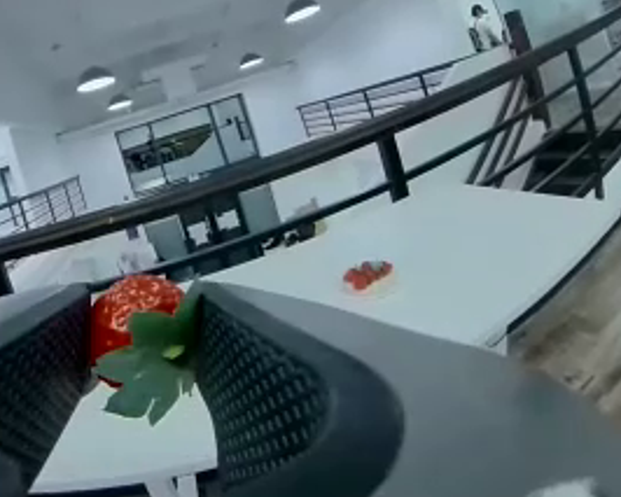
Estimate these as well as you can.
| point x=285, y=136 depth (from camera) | 332.5 inches. |
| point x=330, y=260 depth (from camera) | 38.1 inches. |
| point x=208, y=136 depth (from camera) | 296.9 inches. |
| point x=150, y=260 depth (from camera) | 318.5 inches. |
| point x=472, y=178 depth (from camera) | 139.5 inches. |
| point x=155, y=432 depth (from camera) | 20.2 inches. |
